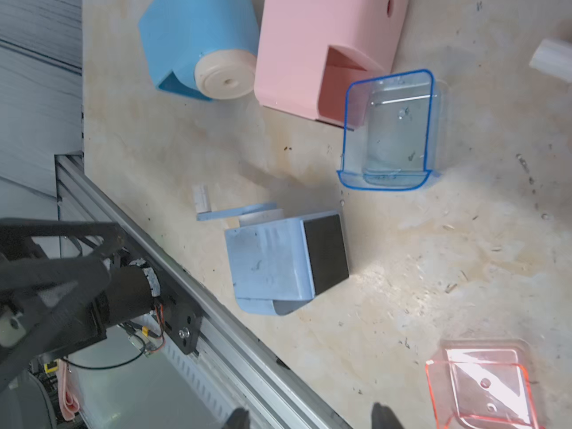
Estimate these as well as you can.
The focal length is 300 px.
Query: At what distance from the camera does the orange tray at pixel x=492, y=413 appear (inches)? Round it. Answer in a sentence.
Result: The range from the camera to the orange tray at pixel x=492, y=413 is 6 inches.
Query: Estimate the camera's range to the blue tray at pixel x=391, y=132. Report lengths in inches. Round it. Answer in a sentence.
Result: The z-distance from the camera to the blue tray at pixel x=391, y=132 is 7 inches.
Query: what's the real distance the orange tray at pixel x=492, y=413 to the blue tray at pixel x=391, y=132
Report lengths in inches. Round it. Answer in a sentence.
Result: A straight line from the orange tray at pixel x=492, y=413 to the blue tray at pixel x=391, y=132 would be 7 inches long.
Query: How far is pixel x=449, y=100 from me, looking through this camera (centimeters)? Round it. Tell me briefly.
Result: Pixel x=449, y=100 is at a depth of 17 centimeters.
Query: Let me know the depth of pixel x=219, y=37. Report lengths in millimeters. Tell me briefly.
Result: Pixel x=219, y=37 has a depth from the camera of 210 millimeters.
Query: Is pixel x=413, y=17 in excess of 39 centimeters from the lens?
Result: Nope
